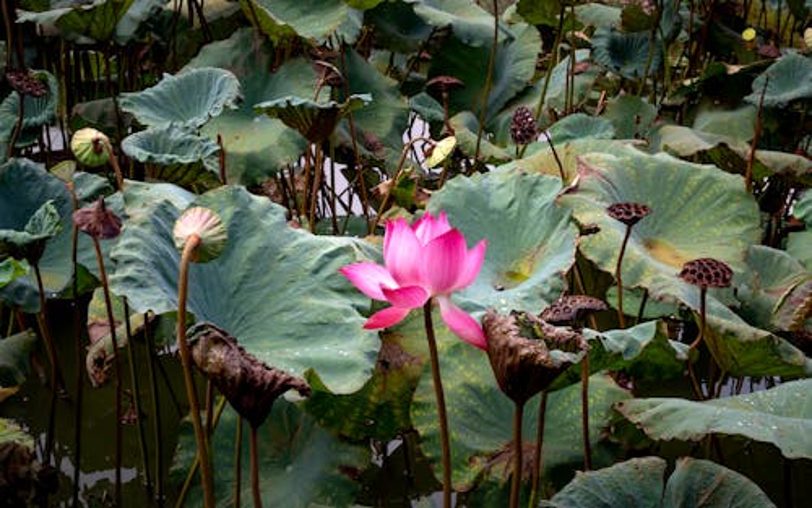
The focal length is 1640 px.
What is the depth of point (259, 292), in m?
2.827
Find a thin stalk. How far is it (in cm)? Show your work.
Position in the image: (117, 372)
Edges: (98, 239), (120, 505)
Apparent size = √((120 − 98)² + (505 − 239)²) = 267 px
Real size ≈ 50.5 cm
Distance = focal length × real size ÷ apparent size = 1640 × 50.5 ÷ 267 = 310.2 cm
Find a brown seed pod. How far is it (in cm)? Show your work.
Position in the image: (707, 273)
Edges: (681, 271), (731, 275)
Apparent size = √((731 − 681)² + (275 − 271)²) = 50 px
Real size ≈ 8.5 cm
Distance = focal length × real size ÷ apparent size = 1640 × 8.5 ÷ 50 = 278.8 cm
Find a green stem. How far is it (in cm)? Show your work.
Position in the image: (439, 403)
Edges: (427, 301), (450, 505)
Apparent size = √((450 − 427)² + (505 − 301)²) = 205 px
Real size ≈ 30.6 cm
Distance = focal length × real size ÷ apparent size = 1640 × 30.6 ÷ 205 = 244.8 cm
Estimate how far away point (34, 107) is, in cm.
409.4
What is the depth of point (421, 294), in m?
2.277
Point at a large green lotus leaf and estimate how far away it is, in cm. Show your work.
Position in the image: (257, 288)
Edges: (124, 229), (377, 340)
Apparent size = √((377 − 124)² + (340 − 229)²) = 276 px
Real size ≈ 46.9 cm
Distance = focal length × real size ÷ apparent size = 1640 × 46.9 ÷ 276 = 278.7 cm
